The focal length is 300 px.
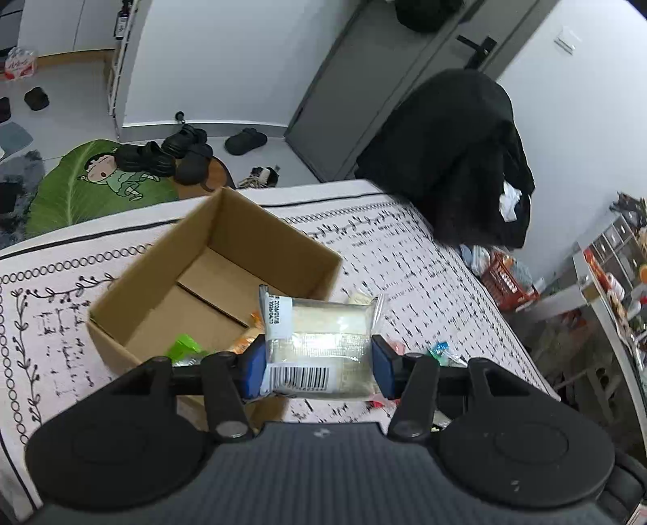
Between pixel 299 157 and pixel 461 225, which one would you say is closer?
pixel 461 225

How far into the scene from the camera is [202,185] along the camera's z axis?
108.0cm

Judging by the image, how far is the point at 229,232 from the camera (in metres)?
0.34

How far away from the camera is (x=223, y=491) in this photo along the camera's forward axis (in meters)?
0.04

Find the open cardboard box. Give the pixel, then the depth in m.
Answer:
(218,278), 0.339 m

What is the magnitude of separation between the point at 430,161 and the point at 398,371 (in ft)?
1.87

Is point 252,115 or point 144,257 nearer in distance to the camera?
point 144,257

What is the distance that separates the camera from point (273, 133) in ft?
5.06

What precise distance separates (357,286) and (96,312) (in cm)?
34.4

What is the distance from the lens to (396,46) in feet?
3.35

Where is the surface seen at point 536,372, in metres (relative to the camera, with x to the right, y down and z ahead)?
(0.488, 0.233, 0.524)

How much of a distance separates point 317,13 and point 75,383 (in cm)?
152.7

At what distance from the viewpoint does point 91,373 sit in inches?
8.41

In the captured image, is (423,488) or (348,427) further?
(348,427)

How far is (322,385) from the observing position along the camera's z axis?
0.13 m

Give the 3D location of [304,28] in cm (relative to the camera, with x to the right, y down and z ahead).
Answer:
(-7.6, -111.0, 105.5)

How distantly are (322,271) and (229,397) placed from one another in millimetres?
259

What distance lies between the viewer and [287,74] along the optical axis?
1257mm

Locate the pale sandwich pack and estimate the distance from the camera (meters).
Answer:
(324, 343), 0.140 meters
